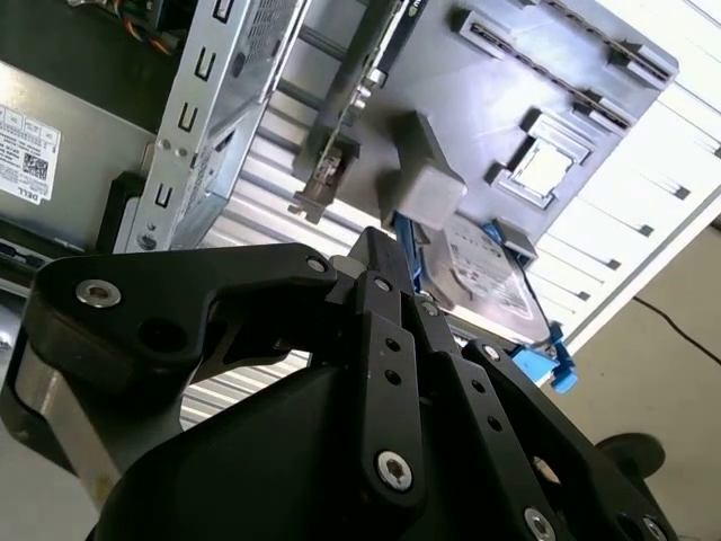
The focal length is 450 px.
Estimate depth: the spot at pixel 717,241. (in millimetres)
~1297 mm
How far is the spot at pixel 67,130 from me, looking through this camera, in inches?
~7.6 in
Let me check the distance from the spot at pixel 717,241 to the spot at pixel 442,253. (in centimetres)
~141.7 cm
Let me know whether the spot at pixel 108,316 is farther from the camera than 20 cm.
no
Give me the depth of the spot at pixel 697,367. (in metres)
~1.569 m
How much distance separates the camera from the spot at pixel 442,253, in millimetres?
~294 mm
